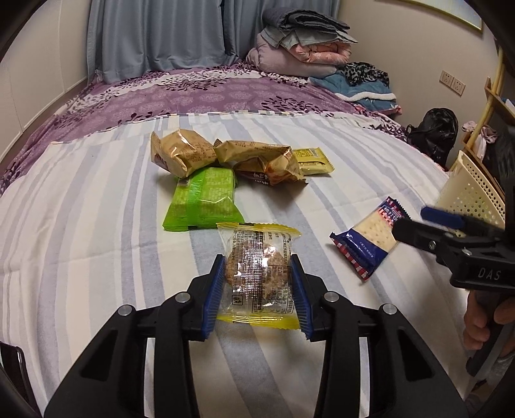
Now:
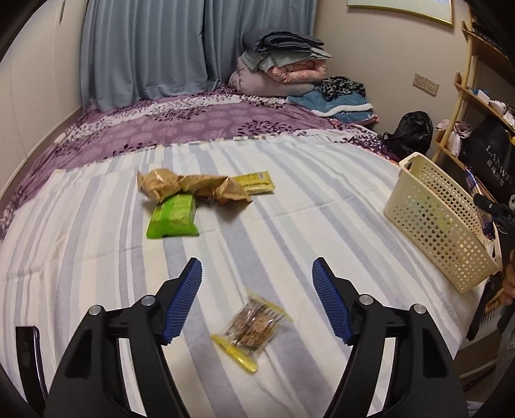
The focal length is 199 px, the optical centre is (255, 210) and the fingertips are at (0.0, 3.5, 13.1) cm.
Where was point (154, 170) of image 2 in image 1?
[177, 132]
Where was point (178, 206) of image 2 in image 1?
[213, 184]
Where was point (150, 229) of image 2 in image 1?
[169, 216]
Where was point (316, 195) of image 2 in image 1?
[375, 184]
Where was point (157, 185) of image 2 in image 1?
[183, 151]
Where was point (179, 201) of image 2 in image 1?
[214, 177]
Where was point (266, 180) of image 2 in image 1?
[321, 159]
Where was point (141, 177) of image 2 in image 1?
[157, 140]
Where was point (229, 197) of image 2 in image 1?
[292, 175]
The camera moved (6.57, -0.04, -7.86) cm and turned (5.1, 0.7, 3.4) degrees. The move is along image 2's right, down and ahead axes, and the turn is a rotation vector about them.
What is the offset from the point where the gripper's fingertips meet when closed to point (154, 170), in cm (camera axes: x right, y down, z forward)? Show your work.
Same point in image 1: (177, 132)
Lens distortion: too large to triangulate
Estimated depth ≈ 27.1 cm
Right of the camera ≈ -15.4 cm
Down from the camera ≈ -6.1 cm
From the fingertips = (right, down, depth) − fingertips = (-15.4, -6.1, 27.1) − (0.0, 3.5, 13.1) = (-15.4, -9.6, 14.0) cm
Between the fingers? no
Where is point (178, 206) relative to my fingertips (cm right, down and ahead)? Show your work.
Same point in image 1: (213, 184)
Lens distortion: too large to triangulate
Estimated depth ≈ 26.4 cm
Right of the camera ≈ -10.8 cm
Down from the camera ≈ -0.5 cm
From the fingertips = (right, down, depth) − fingertips = (-10.8, -0.5, 26.4) − (0.0, 3.5, 13.1) = (-10.8, -4.0, 13.3) cm
Between the fingers? no
